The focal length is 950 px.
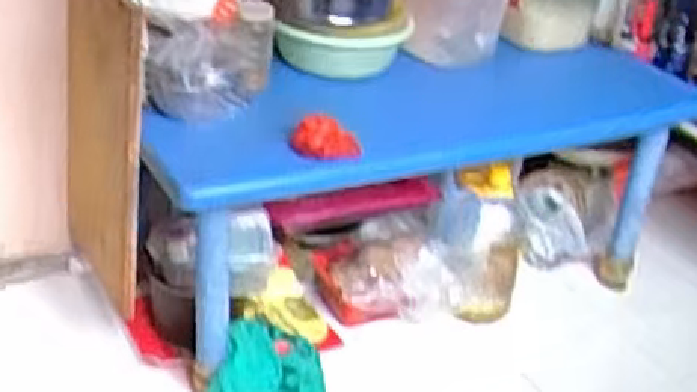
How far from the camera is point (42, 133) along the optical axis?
6.558ft

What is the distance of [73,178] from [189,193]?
0.640m

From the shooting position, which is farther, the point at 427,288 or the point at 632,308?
the point at 632,308

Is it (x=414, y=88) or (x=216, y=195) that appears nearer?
(x=216, y=195)

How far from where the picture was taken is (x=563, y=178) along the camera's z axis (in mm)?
2265

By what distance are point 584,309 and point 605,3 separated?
67.5 cm

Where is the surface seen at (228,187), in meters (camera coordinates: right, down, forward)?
(-0.192, -0.013, 1.519)

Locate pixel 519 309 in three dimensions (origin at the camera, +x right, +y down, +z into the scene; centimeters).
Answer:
(36.9, 24.6, 206.4)

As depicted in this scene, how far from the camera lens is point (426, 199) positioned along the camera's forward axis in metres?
2.089

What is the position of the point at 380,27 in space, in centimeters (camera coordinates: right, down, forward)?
(6.1, -31.7, 179.2)

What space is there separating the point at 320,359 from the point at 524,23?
2.841 ft

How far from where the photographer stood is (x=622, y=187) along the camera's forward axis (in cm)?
216.3

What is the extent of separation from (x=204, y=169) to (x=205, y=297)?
0.994 ft

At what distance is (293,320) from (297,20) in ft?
2.116

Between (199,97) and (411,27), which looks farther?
(411,27)

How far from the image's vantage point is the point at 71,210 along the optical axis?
79.36 inches

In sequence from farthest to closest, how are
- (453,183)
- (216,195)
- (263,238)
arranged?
(453,183) → (263,238) → (216,195)

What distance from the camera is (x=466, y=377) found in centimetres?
183.8

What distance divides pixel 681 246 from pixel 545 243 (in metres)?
0.415

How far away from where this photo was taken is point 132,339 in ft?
6.179

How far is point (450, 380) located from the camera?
1833mm

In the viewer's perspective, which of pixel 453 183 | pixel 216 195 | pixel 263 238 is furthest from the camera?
pixel 453 183

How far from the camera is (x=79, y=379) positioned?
174.7 cm
